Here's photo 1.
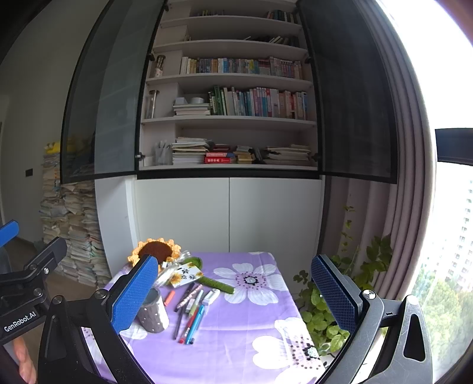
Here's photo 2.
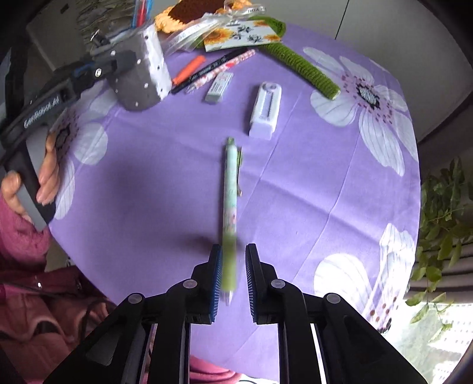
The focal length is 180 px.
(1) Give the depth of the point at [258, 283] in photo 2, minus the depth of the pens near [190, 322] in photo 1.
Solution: -10.9 inches
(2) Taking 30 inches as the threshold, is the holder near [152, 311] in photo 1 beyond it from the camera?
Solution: No
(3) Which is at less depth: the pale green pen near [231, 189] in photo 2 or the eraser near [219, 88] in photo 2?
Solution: The pale green pen
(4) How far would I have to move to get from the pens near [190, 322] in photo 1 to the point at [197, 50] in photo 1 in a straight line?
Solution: 54.0 inches
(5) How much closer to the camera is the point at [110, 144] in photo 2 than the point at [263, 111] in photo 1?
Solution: 33.0 inches
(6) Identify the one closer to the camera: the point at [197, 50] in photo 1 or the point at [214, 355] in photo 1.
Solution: The point at [214, 355] in photo 1
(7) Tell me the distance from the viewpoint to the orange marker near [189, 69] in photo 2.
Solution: 7.2 inches
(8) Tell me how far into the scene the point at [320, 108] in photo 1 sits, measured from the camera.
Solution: 34.4 inches
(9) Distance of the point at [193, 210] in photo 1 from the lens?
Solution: 36.7 inches
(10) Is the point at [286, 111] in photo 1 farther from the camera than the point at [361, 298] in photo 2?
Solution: Yes
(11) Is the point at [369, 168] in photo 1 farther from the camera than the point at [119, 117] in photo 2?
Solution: Yes
